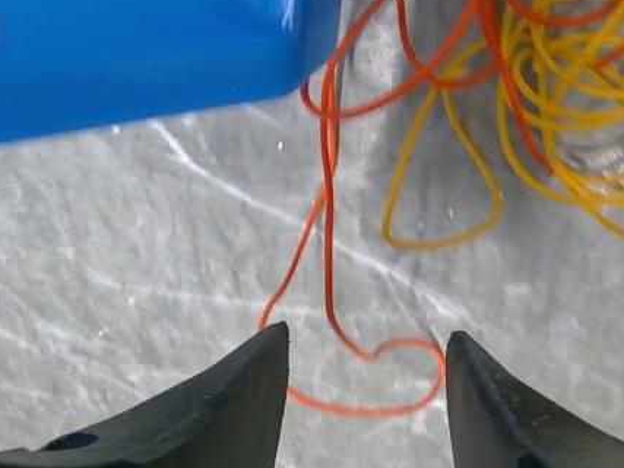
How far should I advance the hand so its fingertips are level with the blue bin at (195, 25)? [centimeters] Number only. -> 0.9
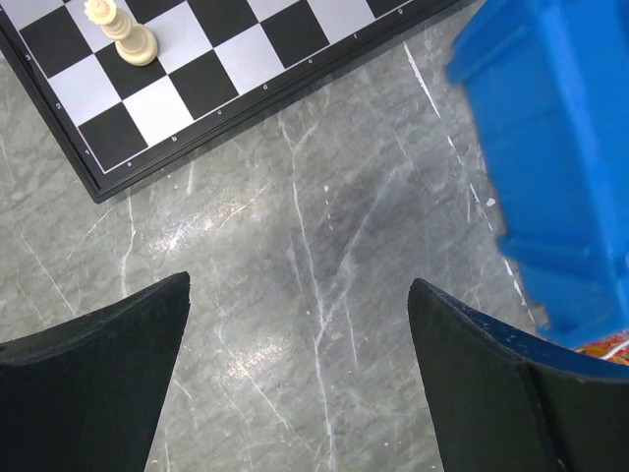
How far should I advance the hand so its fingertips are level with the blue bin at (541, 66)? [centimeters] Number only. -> 11.1
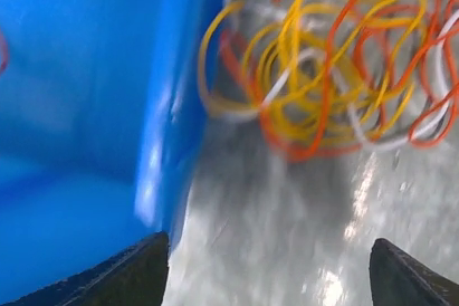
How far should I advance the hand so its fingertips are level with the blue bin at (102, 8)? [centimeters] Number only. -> 10.0
